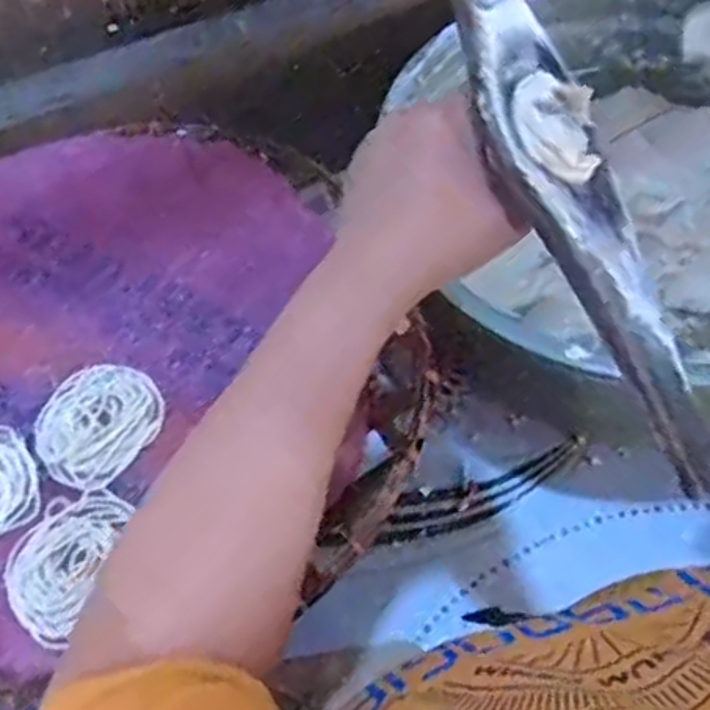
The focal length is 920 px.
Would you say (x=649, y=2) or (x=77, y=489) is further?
(x=649, y=2)

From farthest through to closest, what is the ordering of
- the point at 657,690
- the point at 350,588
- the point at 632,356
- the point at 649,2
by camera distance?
the point at 649,2, the point at 350,588, the point at 632,356, the point at 657,690

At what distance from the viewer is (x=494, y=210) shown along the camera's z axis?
0.382 m

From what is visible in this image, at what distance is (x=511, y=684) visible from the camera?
331 millimetres

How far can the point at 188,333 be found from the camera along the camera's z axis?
582 mm

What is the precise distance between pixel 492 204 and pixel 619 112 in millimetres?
542

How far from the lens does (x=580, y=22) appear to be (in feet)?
2.675

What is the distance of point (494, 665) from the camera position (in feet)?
1.143

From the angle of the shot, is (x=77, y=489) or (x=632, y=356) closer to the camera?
(x=632, y=356)

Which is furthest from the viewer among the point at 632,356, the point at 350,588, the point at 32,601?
the point at 350,588

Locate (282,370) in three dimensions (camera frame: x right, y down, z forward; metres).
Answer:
(-0.029, 0.006, 0.373)

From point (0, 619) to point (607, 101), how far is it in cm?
67.3

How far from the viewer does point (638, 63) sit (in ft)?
2.681

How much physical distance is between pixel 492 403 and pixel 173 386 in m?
0.301

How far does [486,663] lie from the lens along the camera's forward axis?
0.349m

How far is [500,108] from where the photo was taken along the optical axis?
36.2cm

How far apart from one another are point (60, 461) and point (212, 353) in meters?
0.108

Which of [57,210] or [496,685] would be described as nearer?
[496,685]

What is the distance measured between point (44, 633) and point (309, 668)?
0.738 feet

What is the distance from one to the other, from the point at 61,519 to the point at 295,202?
0.816ft

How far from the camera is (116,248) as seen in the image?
61.1 centimetres

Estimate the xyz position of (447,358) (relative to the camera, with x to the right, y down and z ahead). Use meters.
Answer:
(0.078, 0.001, 0.774)

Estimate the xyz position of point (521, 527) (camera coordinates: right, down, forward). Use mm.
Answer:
(126, 129, 708)
